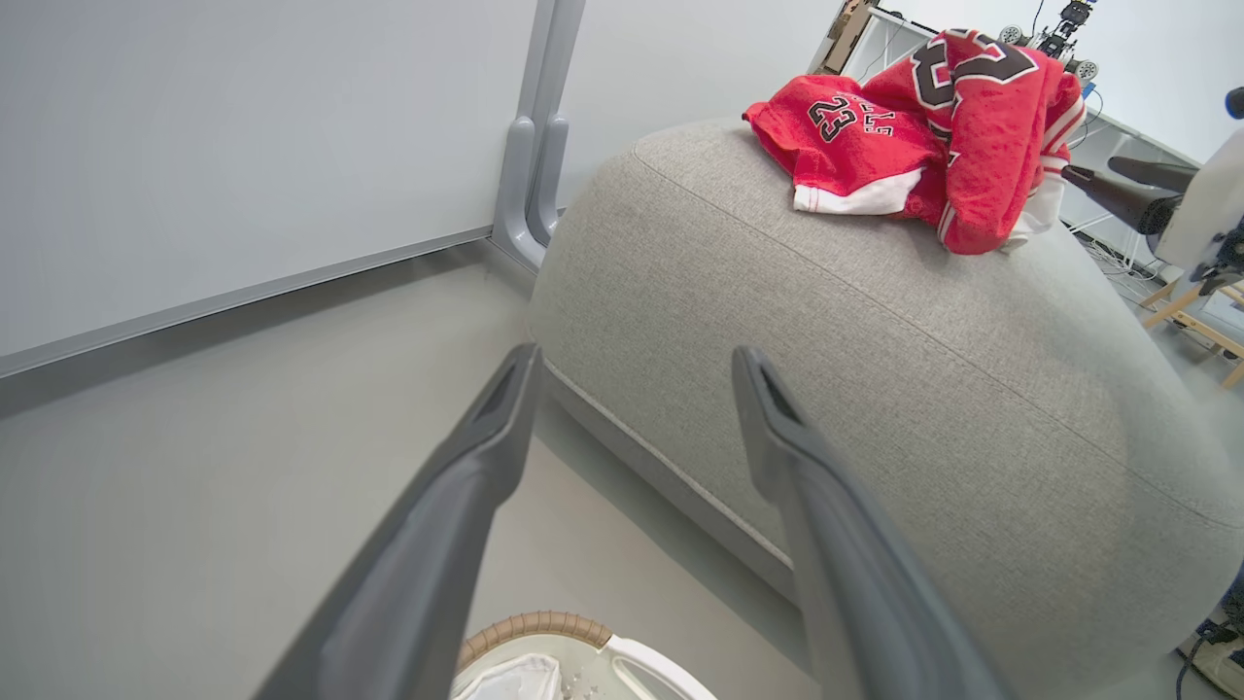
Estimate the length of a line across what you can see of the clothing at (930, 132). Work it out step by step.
Real size ≈ 22.4 cm
Edges: (779, 90), (1061, 168)
Size in the image = √((1061 − 779)² + (168 − 90)²) = 293 px
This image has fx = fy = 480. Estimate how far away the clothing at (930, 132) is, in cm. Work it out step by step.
Distance = focal length × real size ÷ size in the image = 480 × 22.4 ÷ 293 = 36.7 cm
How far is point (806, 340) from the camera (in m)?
0.32
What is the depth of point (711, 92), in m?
0.96
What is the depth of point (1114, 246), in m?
2.76
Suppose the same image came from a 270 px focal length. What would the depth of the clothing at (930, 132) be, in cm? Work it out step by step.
Distance = focal length × real size ÷ size in the image = 270 × 22.4 ÷ 293 = 20.6 cm
